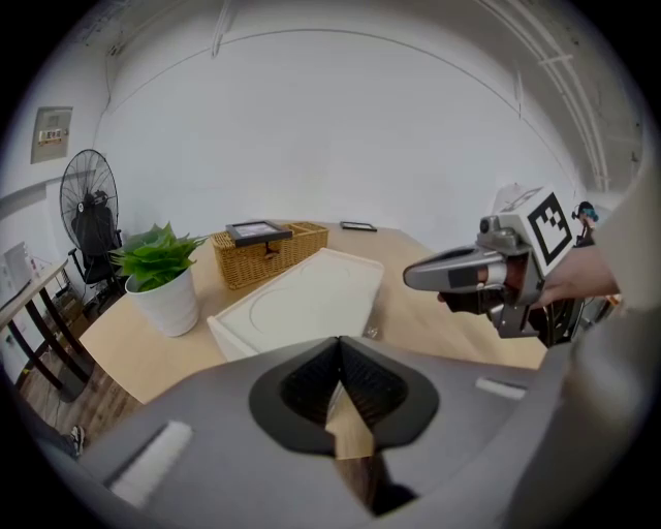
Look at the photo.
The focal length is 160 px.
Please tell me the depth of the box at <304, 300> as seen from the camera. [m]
0.19
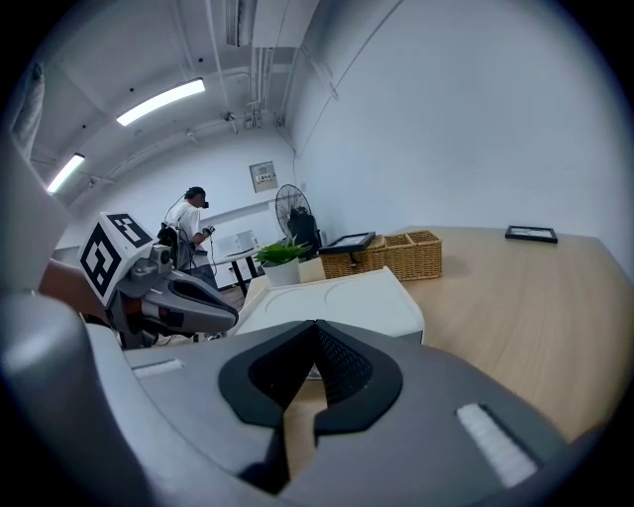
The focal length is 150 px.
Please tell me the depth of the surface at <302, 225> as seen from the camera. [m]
2.24
